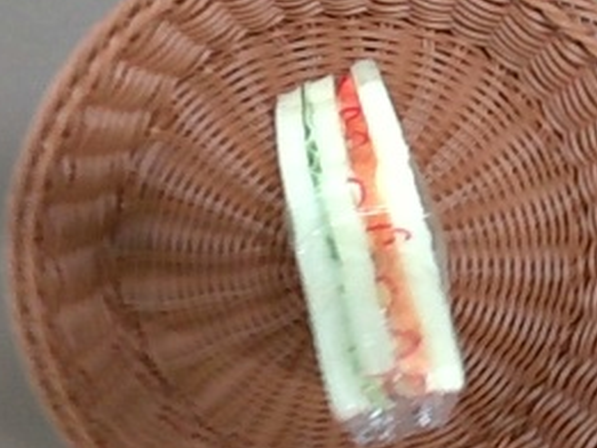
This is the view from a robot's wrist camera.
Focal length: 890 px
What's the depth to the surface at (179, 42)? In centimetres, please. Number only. 37.8
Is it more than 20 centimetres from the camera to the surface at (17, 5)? Yes.
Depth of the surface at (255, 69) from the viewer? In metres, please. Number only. 0.399
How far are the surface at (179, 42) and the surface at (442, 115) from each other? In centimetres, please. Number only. 11.9
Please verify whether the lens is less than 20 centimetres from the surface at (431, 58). No.
